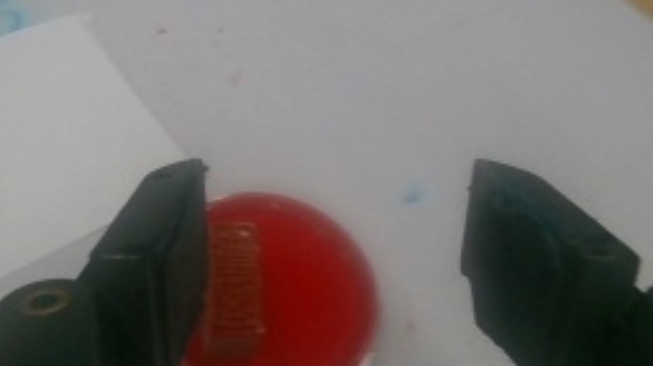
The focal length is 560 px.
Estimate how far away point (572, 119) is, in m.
0.296
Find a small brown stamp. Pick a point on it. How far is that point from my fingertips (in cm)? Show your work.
Where the fingertips would meet: pixel (337, 218), depth ≈ 11.2 cm
Small brown stamp: pixel (234, 293), depth ≈ 15.7 cm
Ahead = object depth - fingertip depth = 15.7 - 11.2 = 4.5 cm
Right of the fingertips ≈ -2.6 cm
Down from the fingertips ≈ 2.4 cm
Distance = √(ahead² + right² + down²) = √(4.5² + (-2.6)² + 2.4²) = 5.7 cm
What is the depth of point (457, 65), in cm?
30.0
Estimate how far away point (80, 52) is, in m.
0.242
